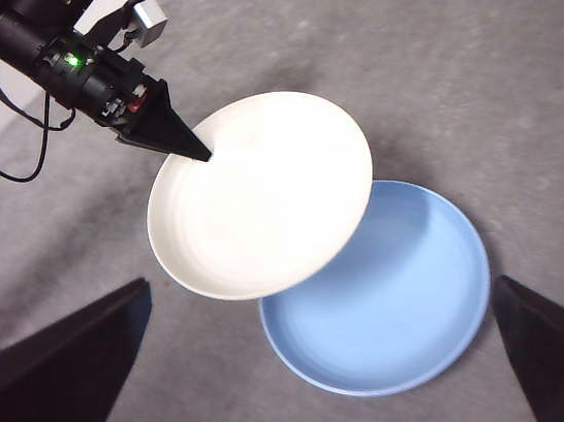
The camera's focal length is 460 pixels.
Q: In the picture, is the white plate seen at 247,222 further left or further right than the blue plate seen at 392,311?
A: left B: right
A: A
Q: In the image, does the blue plate seen at 392,311 appear up or down from the white plate seen at 247,222?
A: down B: up
A: A
